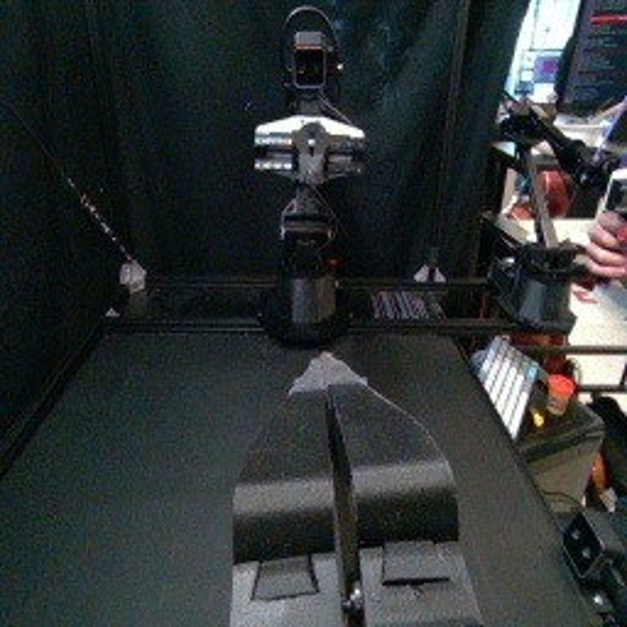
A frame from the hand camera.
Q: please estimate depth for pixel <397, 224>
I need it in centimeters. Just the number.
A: 96.6
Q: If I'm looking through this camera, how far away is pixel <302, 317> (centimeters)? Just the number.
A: 73.5
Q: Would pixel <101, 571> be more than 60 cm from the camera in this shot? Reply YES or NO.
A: NO
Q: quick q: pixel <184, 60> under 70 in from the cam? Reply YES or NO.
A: YES
